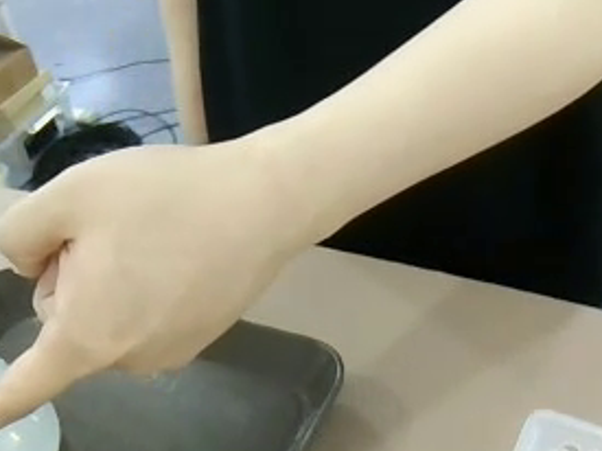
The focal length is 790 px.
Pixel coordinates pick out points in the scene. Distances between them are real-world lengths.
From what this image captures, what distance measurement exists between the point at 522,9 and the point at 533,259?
0.947ft

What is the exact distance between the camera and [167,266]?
0.276 meters

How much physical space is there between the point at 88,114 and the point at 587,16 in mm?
2333

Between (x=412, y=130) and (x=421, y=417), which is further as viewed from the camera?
(x=421, y=417)

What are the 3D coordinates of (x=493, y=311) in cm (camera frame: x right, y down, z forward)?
(12.3, 5.2, 49.5)

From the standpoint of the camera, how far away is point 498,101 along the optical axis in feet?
1.069

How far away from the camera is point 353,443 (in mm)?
435

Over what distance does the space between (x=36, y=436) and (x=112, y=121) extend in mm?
2096

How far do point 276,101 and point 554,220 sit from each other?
0.216 meters

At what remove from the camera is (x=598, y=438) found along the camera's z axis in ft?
1.092

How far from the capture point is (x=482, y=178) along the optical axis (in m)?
0.541

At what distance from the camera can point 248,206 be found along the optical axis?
11.16 inches

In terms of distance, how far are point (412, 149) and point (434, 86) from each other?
28mm

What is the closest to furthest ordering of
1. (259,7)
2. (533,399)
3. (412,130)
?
(412,130) < (533,399) < (259,7)

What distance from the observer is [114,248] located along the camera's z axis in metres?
0.272

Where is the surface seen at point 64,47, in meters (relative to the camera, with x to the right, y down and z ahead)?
(-0.903, -0.721, 2.981)

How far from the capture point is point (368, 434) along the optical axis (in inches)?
17.22

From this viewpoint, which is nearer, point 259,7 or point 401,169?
point 401,169

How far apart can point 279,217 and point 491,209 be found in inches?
11.87

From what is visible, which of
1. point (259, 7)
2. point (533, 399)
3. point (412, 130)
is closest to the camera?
point (412, 130)

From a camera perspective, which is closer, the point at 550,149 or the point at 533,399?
the point at 533,399

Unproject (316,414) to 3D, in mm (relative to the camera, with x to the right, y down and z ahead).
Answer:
(9, 103, 426)

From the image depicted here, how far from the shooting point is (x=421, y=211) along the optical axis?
0.573 meters
